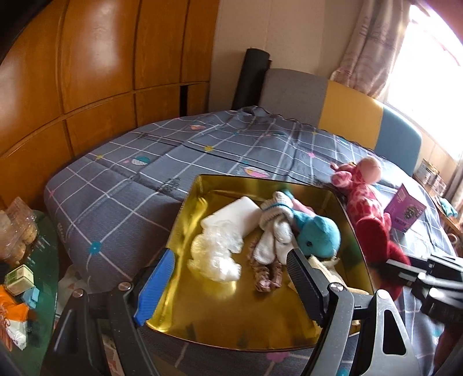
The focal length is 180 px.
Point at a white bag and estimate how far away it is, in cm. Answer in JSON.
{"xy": [214, 254], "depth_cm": 21.2}
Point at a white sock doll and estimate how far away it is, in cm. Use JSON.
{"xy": [275, 231], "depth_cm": 24.6}
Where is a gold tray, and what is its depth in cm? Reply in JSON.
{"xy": [220, 323], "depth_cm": 18.0}
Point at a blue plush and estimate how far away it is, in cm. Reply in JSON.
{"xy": [318, 234], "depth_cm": 22.1}
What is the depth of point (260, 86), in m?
0.96
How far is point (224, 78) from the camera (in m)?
1.16
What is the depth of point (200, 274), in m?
0.23
